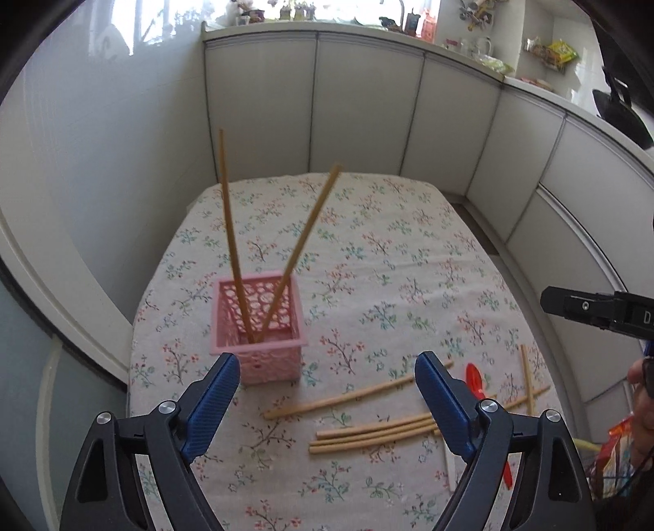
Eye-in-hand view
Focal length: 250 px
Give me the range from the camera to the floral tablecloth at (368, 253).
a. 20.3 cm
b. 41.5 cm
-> b
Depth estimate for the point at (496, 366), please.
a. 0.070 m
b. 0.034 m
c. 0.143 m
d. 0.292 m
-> d
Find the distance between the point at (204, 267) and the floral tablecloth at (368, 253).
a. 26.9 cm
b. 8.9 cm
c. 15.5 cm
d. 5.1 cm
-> a
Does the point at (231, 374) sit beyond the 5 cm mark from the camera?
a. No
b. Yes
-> b
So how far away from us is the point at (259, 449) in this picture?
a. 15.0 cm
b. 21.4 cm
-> b
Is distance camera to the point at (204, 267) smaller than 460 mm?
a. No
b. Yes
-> b
